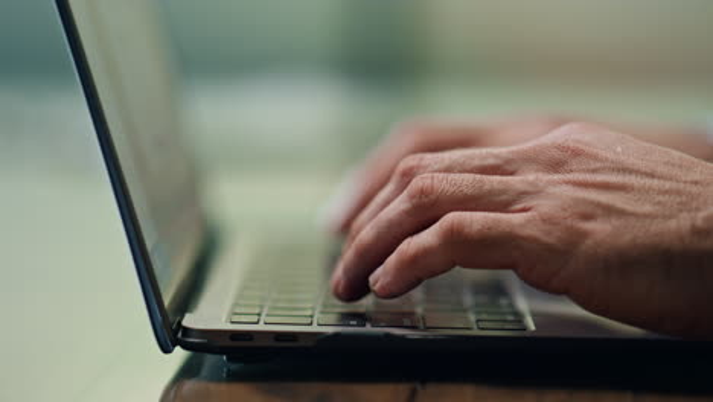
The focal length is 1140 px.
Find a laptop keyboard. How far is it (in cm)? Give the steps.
Position in the image: (374, 311)
Edge pixels: (236, 299), (523, 311)
Span in pixels = √((523 − 236)² + (311 − 299)²) = 287 px
Actual span ≈ 10.5 cm
Distance = focal length × actual span / span in pixels = 1140 × 10.5 / 287 = 41.7 cm
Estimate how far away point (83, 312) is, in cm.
45.3
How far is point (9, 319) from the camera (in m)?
0.430
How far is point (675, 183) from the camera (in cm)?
39.9
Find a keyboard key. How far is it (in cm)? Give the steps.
Position in the image: (501, 325)
Edge pixels: (477, 323), (526, 326)
Span in pixels = √((526 − 477)² + (326 − 323)²) = 49 px
Actual span ≈ 1.7 cm
Distance = focal length × actual span / span in pixels = 1140 × 1.7 / 49 = 39.6 cm
